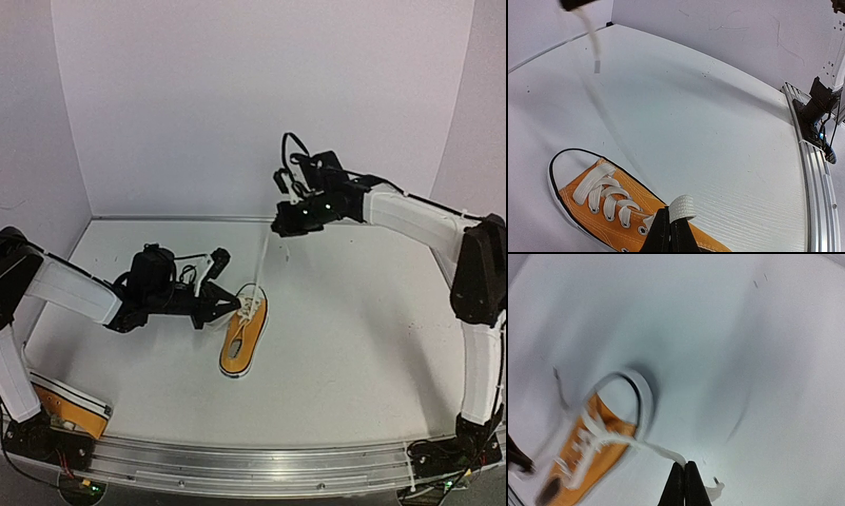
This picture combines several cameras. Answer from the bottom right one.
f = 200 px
How much approach distance remains between the fingertips and the shoe at (576, 457)? (Unit: mm) Roughly is fine.
Answer:
74 millimetres.
Should the TCP slide left or right to align with the shoe at (576, 457)?
Answer:
Left.
